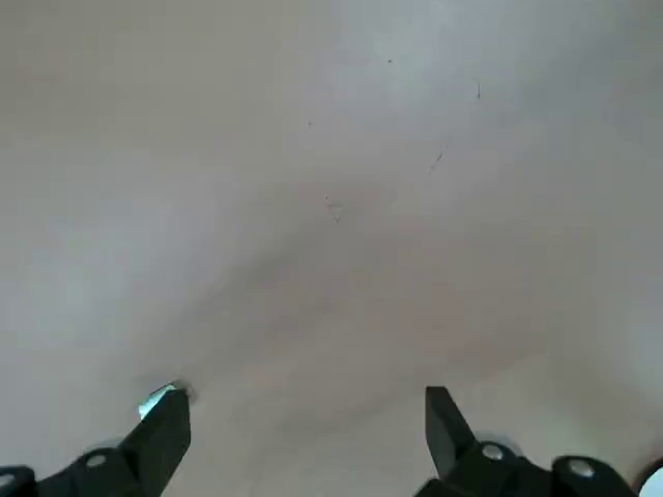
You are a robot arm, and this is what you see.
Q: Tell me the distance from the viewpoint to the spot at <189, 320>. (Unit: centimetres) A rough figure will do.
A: approx. 50 centimetres
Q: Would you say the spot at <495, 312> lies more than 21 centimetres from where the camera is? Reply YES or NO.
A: YES
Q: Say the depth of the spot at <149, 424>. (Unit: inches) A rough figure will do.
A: approx. 4 inches
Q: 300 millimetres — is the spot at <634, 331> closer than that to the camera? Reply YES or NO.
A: NO
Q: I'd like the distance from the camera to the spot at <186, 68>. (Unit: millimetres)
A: approx. 414 millimetres
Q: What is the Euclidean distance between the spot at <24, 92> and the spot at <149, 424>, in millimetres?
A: approx. 470 millimetres
